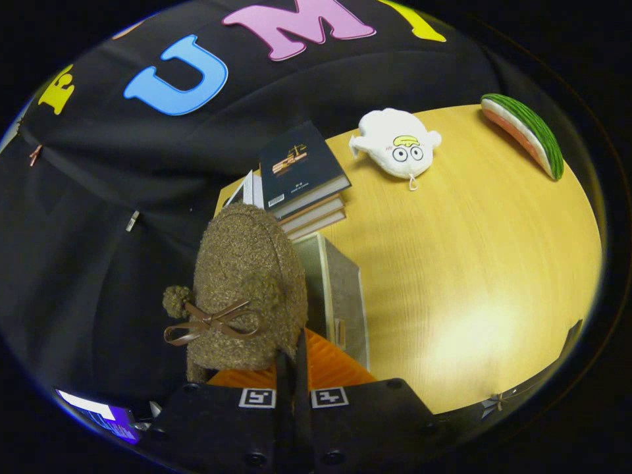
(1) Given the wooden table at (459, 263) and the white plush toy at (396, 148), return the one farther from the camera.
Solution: Out of the wooden table at (459, 263) and the white plush toy at (396, 148), the one further from the camera is the white plush toy.
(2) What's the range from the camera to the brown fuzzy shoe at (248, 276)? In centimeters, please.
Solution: The z-distance from the camera to the brown fuzzy shoe at (248, 276) is 11.6 cm.
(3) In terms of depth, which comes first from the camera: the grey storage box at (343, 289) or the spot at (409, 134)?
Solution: Of the grey storage box at (343, 289) and the spot at (409, 134), the lower depth value goes to the grey storage box at (343, 289).
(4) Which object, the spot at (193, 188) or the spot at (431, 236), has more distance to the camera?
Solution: Of the spot at (193, 188) and the spot at (431, 236), the one with the larger depth is the spot at (193, 188).
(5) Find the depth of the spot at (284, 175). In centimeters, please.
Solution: The spot at (284, 175) is at a depth of 43.0 cm.
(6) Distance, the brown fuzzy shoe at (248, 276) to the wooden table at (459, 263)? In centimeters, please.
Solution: The real-world distance between the brown fuzzy shoe at (248, 276) and the wooden table at (459, 263) is approximately 33.5 cm.
